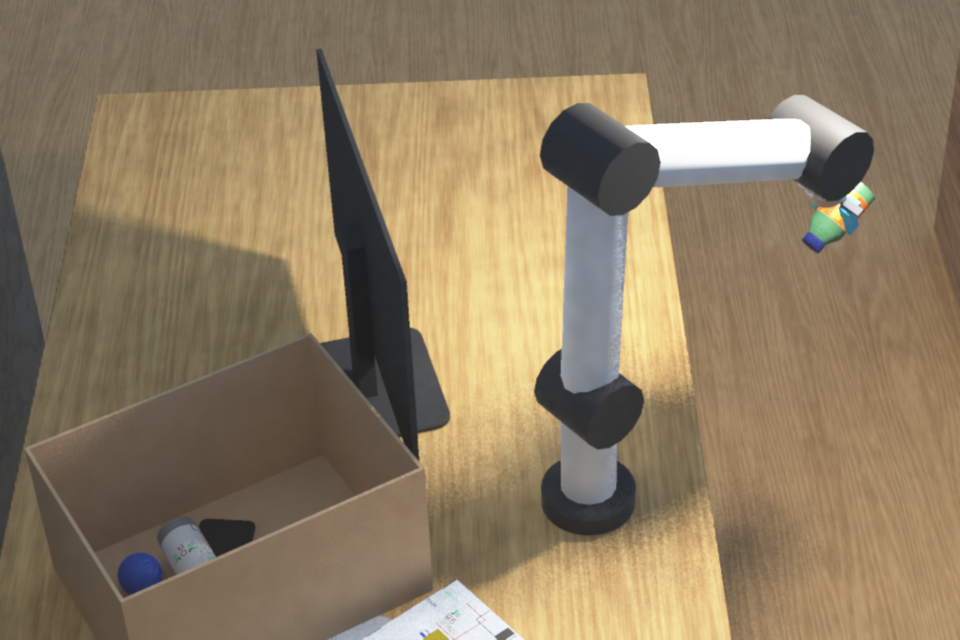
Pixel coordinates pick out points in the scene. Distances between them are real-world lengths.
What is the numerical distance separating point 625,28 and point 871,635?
188.9cm

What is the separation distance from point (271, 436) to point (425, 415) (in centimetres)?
23.6

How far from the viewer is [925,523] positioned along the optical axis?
3.564m

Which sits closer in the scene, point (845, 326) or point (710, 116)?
point (845, 326)

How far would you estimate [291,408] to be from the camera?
2.730 m

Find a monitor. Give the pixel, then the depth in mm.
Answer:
[375,292], 2710 mm

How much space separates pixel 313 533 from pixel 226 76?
2431mm

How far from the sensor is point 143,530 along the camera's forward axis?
2.712 m

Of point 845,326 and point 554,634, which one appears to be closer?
point 554,634

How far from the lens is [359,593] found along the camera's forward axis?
2.547m

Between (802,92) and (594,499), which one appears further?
(802,92)

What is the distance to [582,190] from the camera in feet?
7.695

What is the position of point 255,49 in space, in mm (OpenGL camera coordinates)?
(-525, 633, -4778)

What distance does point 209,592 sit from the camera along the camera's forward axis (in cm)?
239.9

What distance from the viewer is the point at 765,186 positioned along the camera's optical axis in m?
4.315

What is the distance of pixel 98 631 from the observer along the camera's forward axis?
8.334 feet

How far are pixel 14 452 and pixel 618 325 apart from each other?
4.904ft

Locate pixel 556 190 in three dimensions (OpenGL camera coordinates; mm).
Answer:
(122, 207, -3259)
